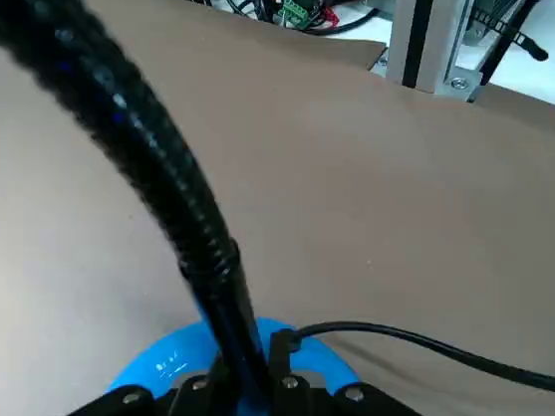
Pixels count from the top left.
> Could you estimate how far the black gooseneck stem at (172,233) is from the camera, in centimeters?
6.2 cm
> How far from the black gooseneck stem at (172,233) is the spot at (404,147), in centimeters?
21.8 cm
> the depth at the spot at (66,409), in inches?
7.3 in
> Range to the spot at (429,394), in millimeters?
169 mm
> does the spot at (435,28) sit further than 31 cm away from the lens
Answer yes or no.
no
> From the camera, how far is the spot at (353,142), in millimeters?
259 mm
